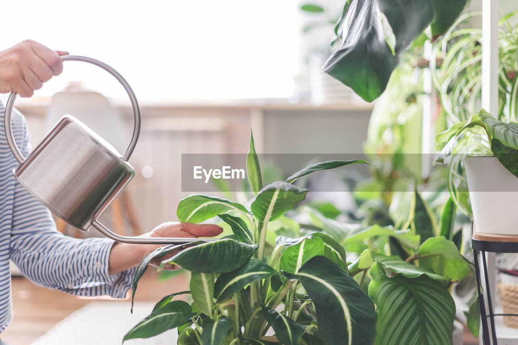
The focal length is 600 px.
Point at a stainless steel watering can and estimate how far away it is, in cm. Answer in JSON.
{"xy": [79, 169], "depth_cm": 83.2}
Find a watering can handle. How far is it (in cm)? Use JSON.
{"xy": [105, 68], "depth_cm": 86.9}
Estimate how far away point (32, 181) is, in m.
0.821
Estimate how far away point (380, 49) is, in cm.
89.8
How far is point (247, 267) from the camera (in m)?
0.813
